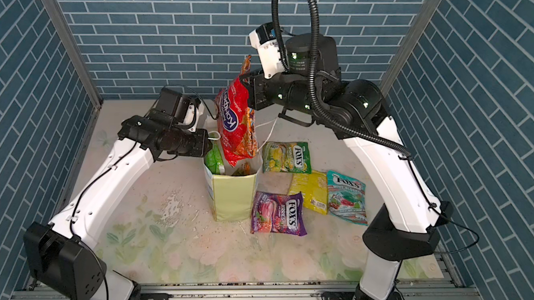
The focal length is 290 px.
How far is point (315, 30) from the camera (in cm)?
38.1
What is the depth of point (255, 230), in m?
0.877
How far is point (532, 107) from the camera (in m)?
0.639
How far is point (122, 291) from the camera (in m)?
0.619
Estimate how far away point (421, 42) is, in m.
1.010
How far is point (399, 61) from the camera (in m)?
1.102
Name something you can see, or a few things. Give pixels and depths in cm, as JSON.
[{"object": "purple Fox's candy packet", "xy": [271, 213], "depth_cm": 88.0}, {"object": "teal Fox's candy packet", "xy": [347, 203], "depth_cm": 89.5}]
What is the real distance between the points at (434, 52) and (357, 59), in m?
0.246
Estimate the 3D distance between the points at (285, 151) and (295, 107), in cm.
56.2
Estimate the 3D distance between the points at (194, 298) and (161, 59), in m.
0.801
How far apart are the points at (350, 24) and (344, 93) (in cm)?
69.6
